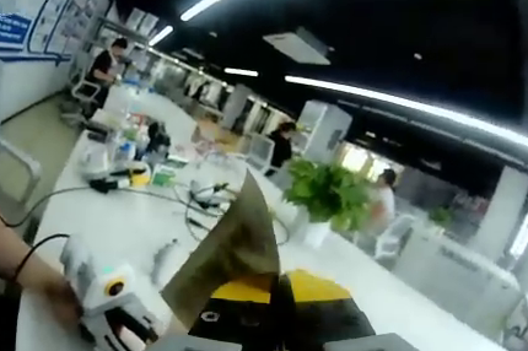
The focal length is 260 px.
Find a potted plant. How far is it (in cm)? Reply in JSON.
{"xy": [332, 193], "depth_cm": 87.0}
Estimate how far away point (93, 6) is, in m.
3.41
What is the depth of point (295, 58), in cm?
442.0
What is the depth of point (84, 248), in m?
0.20
